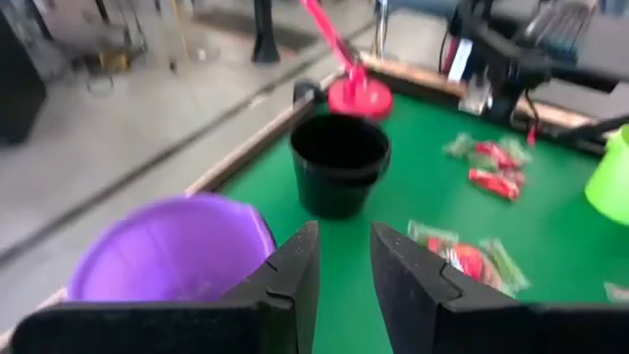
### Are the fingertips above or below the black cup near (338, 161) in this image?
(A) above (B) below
B

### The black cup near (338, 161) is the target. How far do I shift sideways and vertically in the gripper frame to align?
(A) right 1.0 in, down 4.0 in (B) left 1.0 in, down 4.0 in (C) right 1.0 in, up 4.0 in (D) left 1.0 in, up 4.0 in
A

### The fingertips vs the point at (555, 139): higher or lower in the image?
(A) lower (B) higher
A

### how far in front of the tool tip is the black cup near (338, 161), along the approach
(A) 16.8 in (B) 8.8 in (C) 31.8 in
A

